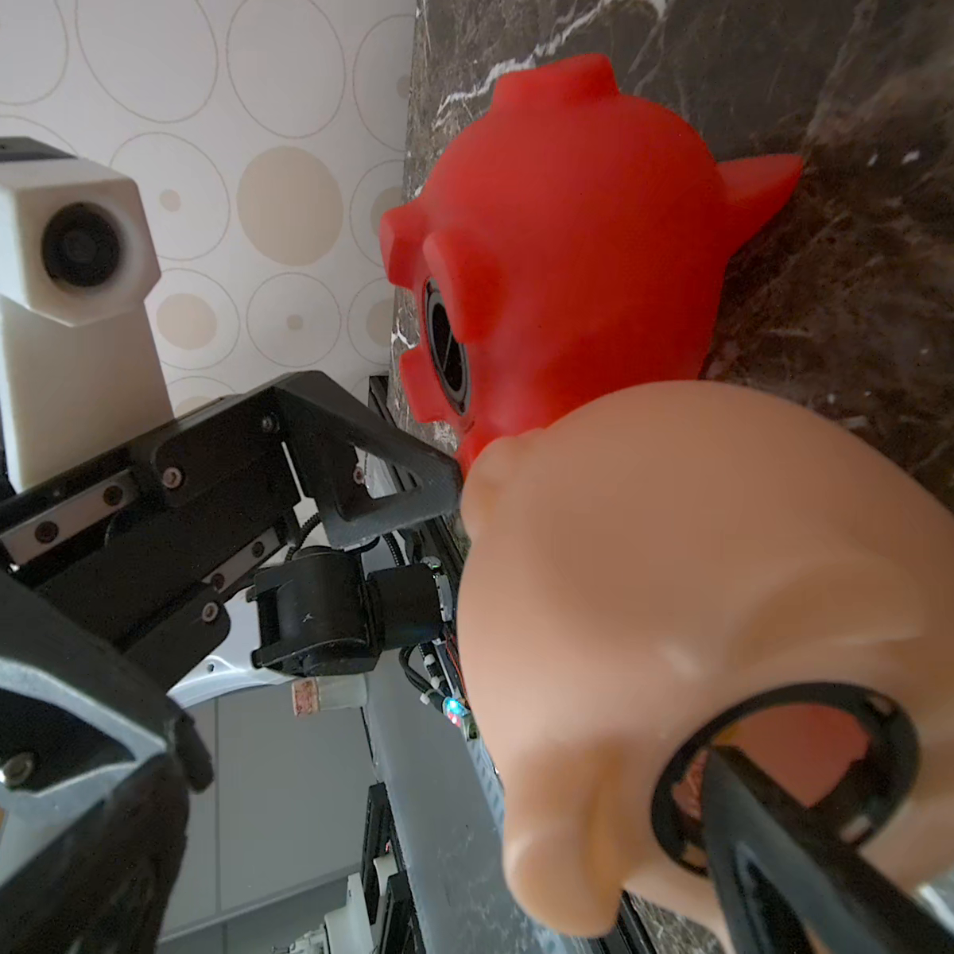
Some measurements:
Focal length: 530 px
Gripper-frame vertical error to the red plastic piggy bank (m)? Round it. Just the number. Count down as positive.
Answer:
-0.08
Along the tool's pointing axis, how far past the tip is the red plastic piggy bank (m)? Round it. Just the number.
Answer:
0.09
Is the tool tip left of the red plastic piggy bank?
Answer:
yes
